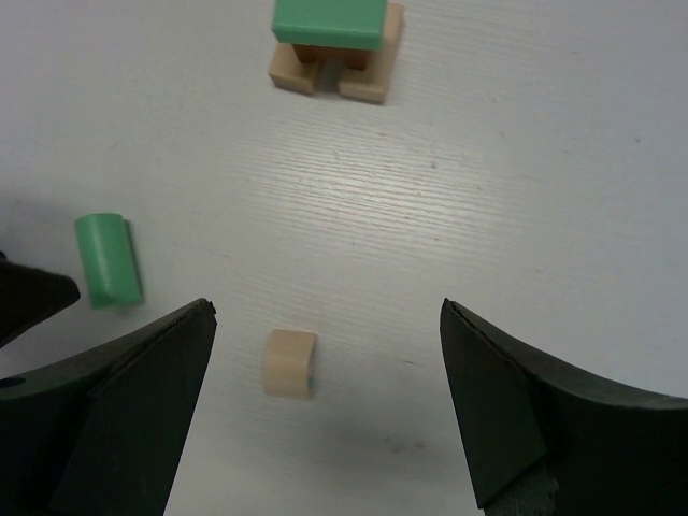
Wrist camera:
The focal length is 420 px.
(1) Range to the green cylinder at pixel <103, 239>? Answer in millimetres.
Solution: 269 mm
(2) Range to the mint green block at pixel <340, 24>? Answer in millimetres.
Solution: 222 mm
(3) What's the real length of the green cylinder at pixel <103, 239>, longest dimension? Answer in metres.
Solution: 0.061 m
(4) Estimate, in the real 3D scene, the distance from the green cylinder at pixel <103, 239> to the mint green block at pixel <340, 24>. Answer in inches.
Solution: 7.7 in
